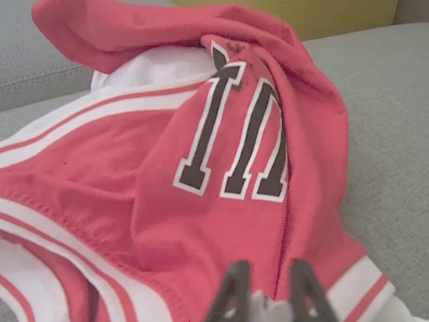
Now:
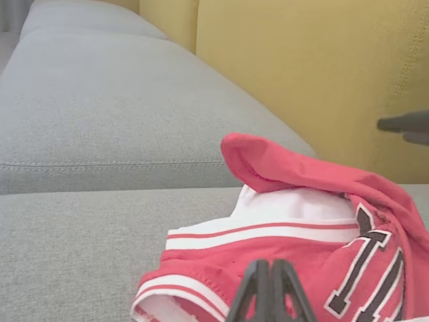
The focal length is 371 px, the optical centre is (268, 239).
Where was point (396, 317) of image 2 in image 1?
[273, 168]
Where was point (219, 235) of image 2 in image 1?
[45, 135]
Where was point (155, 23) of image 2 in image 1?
out of view
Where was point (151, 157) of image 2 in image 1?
[5, 78]
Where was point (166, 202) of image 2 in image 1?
[7, 120]
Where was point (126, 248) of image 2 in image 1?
out of view
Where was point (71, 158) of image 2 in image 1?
out of view
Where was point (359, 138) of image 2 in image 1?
out of view
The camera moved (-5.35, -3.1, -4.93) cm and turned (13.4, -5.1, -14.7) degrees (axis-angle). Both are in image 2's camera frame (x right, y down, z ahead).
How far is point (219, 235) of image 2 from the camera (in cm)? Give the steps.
Same point in image 1: (45, 135)
Lens distortion: small
Corrected for the turn = (45, 135) rotated by (-13.4, 5.1, 14.7) degrees = (117, 182)
Disparity in x = 117 - 219 = -102 px
Pixels from centre = 117 - 268 = -151 px
Depth = (focal length · move right - pixels from centre · move ahead) / disparity = (371 · (-5.35) - (-151) · (-4.93)) / (-102) = (-1984.85 - 744.43) / (-102) = -2729.28 / (-102) = 26.8 cm
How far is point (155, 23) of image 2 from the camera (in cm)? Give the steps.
Same point in image 1: out of view, so can't triangulate
Depth by eye ≈ 190.2 cm
